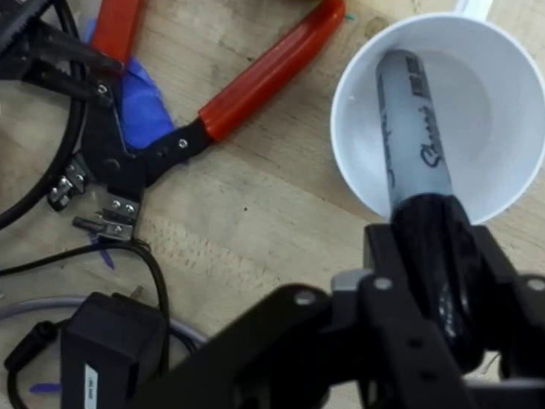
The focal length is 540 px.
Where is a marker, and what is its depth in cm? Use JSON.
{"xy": [425, 178], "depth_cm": 16.9}
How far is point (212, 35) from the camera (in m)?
0.263
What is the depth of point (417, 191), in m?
0.165
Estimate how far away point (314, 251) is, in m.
0.278
